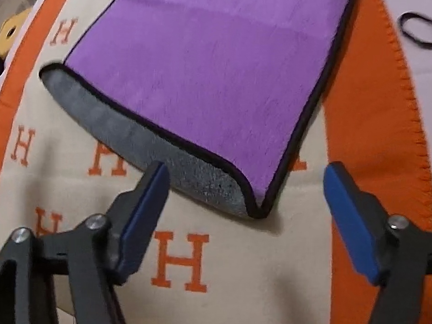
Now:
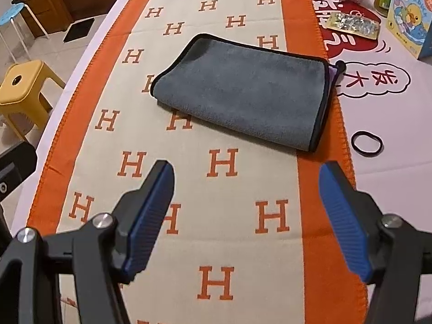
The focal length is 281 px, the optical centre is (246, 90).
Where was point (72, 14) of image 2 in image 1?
out of view
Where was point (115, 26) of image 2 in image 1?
out of view
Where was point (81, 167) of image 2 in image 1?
[29, 93]
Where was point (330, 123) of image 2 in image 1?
[364, 1]
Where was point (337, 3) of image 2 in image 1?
out of view
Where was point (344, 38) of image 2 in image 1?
out of view
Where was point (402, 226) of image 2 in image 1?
on the gripper
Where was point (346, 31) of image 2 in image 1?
out of view
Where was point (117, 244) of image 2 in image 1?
on the gripper
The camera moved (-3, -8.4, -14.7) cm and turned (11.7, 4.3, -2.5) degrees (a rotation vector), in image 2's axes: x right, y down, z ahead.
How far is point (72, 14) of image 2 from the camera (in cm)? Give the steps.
In image 1: out of view, so can't triangulate
Estimated depth ≈ 217.3 cm
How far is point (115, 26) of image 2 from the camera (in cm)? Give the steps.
In image 1: out of view, so can't triangulate
Estimated depth ≈ 68.5 cm
